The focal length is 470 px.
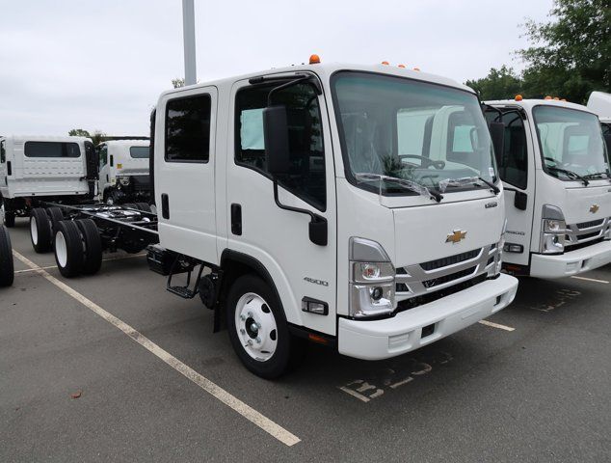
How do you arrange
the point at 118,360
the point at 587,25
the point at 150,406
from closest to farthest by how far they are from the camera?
the point at 150,406 → the point at 118,360 → the point at 587,25

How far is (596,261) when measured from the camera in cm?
543

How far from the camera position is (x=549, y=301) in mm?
6086

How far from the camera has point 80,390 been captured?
3795 mm

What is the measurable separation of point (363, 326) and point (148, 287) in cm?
482

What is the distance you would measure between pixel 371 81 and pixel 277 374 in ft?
7.71

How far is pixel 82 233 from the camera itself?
24.2 feet

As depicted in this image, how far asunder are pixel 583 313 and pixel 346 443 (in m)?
4.04

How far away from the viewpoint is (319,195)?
317 cm

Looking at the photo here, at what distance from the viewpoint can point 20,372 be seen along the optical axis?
4102 mm

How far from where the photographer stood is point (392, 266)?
307cm

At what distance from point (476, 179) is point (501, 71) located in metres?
68.0

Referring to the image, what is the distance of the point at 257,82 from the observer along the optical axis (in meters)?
3.48

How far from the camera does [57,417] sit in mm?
3400

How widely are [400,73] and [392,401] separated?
247 centimetres

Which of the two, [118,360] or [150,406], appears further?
[118,360]

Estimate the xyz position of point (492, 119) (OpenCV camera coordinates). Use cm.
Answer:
(229, -137, 574)

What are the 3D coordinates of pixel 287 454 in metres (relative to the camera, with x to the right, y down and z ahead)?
(-0.11, 1.40, 2.94)

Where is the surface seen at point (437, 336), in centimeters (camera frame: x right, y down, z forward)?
(91, 72, 324)

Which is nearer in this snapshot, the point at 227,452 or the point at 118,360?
the point at 227,452

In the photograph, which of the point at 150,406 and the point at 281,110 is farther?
the point at 150,406

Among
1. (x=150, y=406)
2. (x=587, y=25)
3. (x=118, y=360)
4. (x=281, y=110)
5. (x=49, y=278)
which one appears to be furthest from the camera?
(x=587, y=25)

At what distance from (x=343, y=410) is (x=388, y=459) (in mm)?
622
